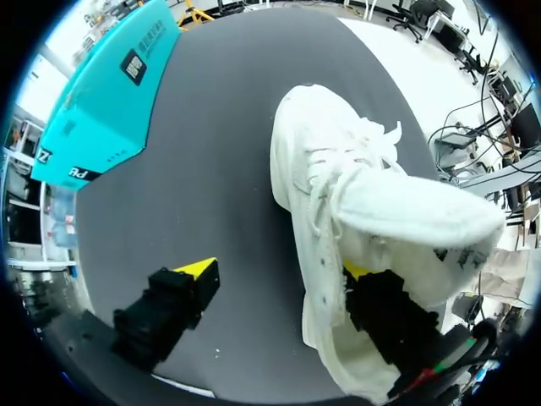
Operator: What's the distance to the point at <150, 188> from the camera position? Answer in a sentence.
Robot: From the viewpoint of this photo, the point at <150, 188> is 197 millimeters away.
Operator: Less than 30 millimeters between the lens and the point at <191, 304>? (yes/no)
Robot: No.
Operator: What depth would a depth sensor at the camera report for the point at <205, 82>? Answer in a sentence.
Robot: From where the picture was taken, the point at <205, 82> is about 219 millimeters away.
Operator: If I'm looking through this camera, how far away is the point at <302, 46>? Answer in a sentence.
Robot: Relative to the camera, the point at <302, 46> sits at a depth of 221 millimeters.
